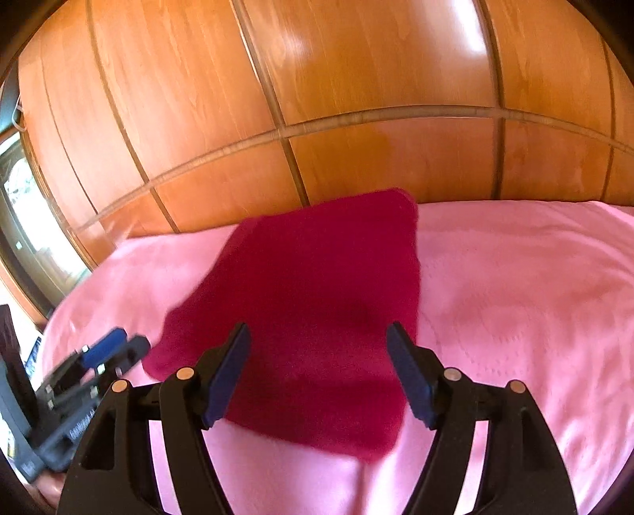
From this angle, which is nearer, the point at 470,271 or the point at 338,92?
the point at 470,271

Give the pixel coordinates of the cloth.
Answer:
(317, 277)

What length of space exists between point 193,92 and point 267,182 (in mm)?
249

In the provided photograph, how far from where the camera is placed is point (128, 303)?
1.202 feet

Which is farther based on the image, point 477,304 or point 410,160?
point 410,160

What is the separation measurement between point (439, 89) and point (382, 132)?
12.7cm

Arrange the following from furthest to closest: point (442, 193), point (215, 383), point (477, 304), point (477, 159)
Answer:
1. point (442, 193)
2. point (477, 159)
3. point (477, 304)
4. point (215, 383)

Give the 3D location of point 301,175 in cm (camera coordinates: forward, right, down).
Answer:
(43.9, -2.6, -16.8)

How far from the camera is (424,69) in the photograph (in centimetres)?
25.7

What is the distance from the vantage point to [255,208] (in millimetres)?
511

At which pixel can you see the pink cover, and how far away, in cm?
[515, 297], 18.1 cm

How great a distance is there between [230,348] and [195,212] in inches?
21.71

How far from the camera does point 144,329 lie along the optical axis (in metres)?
0.297

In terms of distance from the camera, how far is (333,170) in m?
0.419

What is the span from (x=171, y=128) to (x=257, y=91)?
0.219m

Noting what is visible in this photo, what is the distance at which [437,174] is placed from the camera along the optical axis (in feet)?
1.239

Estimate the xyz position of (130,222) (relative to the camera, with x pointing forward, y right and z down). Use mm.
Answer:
(627, -600, -140)

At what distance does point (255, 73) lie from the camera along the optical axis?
311 mm

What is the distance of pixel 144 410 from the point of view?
0.059 metres
